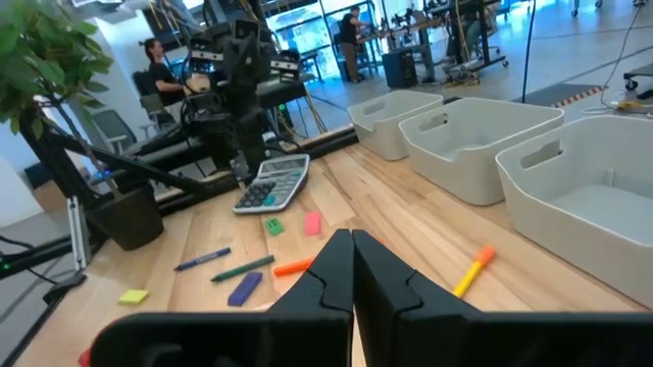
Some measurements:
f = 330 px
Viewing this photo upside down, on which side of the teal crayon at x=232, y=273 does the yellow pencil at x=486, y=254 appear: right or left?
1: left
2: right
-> 1: left
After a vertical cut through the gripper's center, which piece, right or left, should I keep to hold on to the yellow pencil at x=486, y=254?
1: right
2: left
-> 1: right
